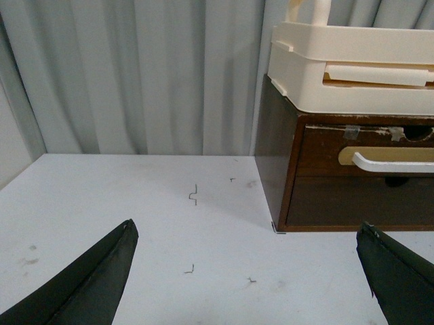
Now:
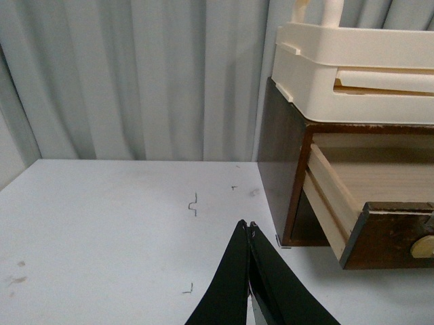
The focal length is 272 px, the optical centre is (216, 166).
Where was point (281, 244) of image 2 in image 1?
[277, 229]
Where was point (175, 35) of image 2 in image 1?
[176, 34]
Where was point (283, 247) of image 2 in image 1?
[279, 232]
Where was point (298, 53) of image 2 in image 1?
[291, 50]
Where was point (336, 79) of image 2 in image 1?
[325, 73]
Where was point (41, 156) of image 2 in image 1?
[47, 151]
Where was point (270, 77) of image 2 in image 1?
[266, 74]
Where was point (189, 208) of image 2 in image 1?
[190, 198]
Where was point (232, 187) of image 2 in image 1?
[231, 179]
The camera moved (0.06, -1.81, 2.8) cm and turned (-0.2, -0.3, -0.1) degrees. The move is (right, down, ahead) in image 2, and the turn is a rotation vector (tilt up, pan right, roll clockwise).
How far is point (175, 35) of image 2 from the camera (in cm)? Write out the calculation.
Match in image 1: (176, 34)
Lens distortion: small
Corrected for the turn = (176, 34) rotated by (0.2, 0.3, 0.1) degrees = (178, 33)
Shift in x = 178 − 175 = 3 px, too small to triangulate
Depth by eye ≈ 52.5 cm
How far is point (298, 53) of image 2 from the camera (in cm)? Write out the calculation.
Match in image 1: (291, 50)
Lens distortion: small
Corrected for the turn = (291, 50) rotated by (0.2, 0.3, 0.1) degrees = (293, 49)
Shift in x = 293 − 298 = -5 px, too small to triangulate
Depth by eye ≈ 37.7 cm
